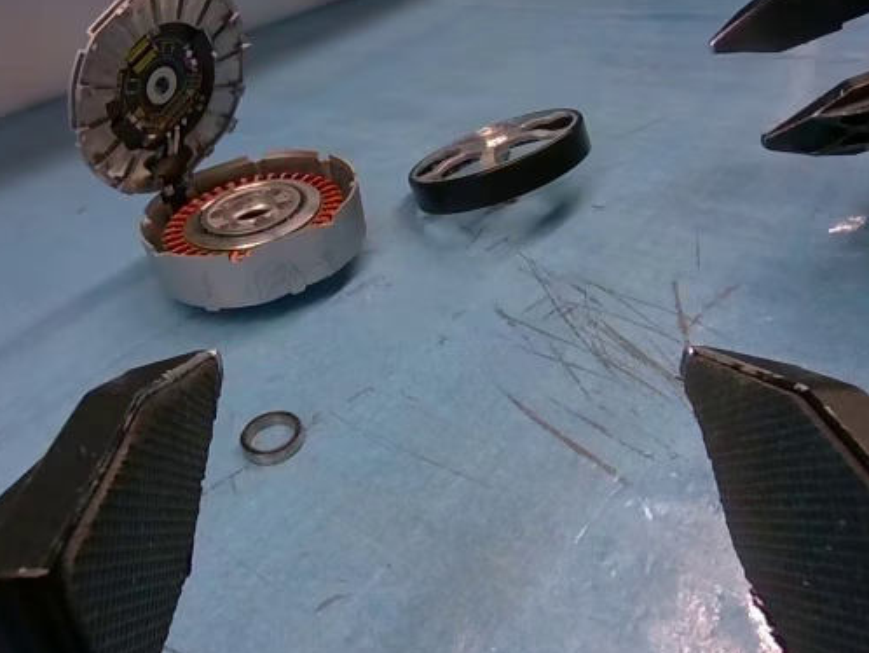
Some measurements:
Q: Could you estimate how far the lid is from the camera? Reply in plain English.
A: 290 millimeters, roughly.
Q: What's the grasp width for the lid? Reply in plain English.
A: 91 millimeters or so.
